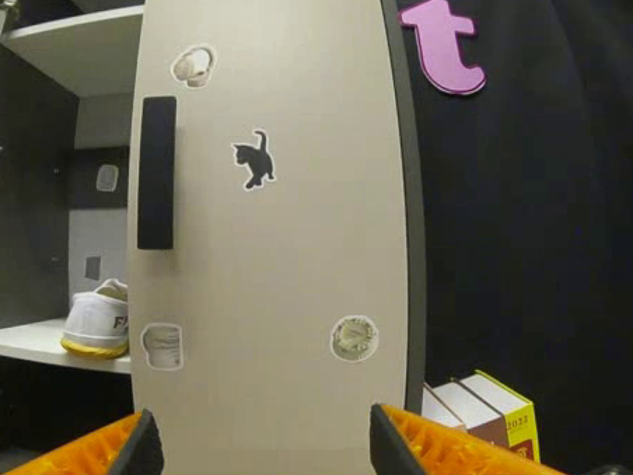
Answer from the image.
How much distance separates the camera from the spot at pixel <300, 233> in millimeters? A rough figure will do.
=> About 394 millimetres
Which is closer: the spot at pixel <233, 342>, the spot at pixel <605, 34>?
=> The spot at pixel <233, 342>
Need depth of the spot at pixel <486, 411> from the camera. I need it in millimeters. A rough figure will do.
=> About 439 millimetres
